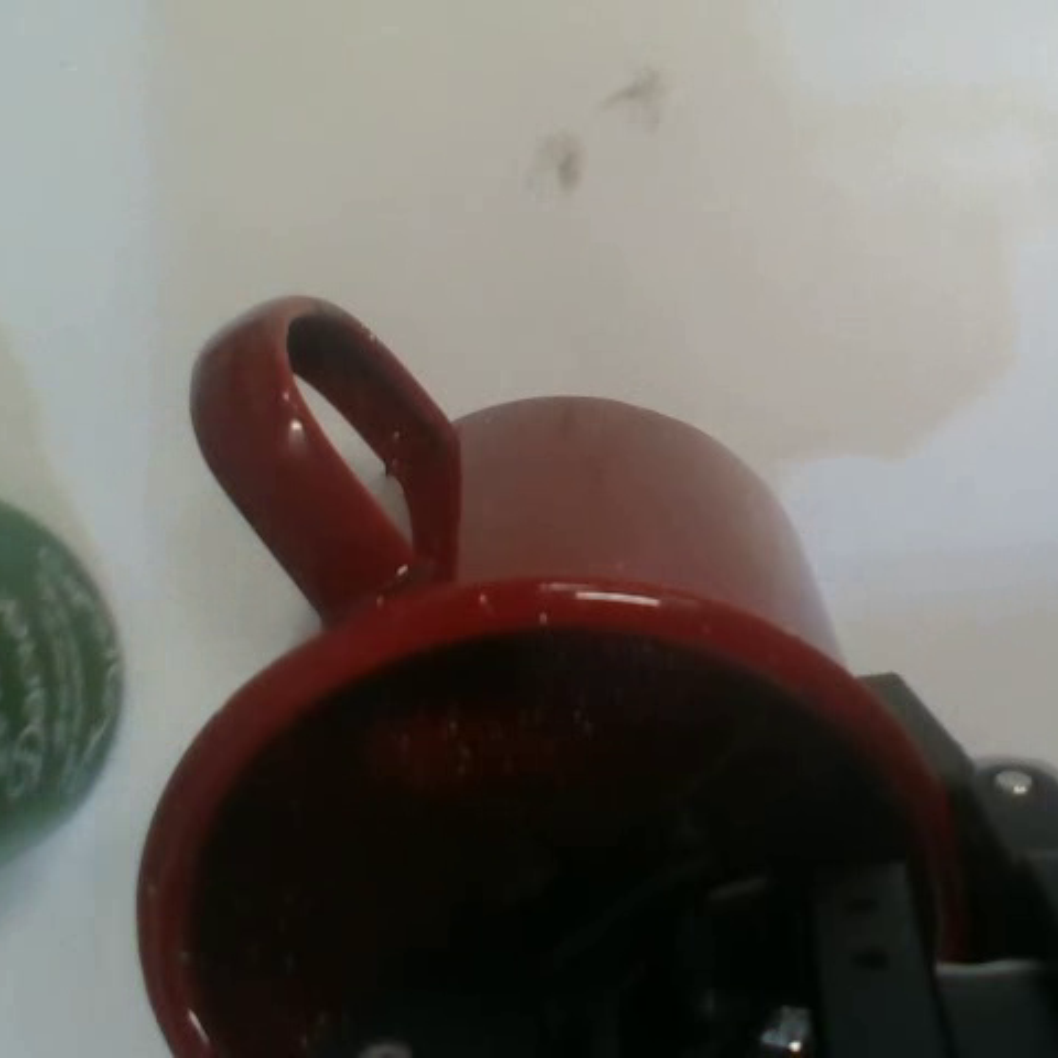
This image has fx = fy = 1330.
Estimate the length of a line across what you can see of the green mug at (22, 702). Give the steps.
Physical size ≈ 6.9 cm
Endpoints: (22, 512), (22, 847)
Apparent size = 847 − 512 = 335 px
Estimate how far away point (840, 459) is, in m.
0.27
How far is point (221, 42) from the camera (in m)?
0.28
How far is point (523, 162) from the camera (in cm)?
27.6
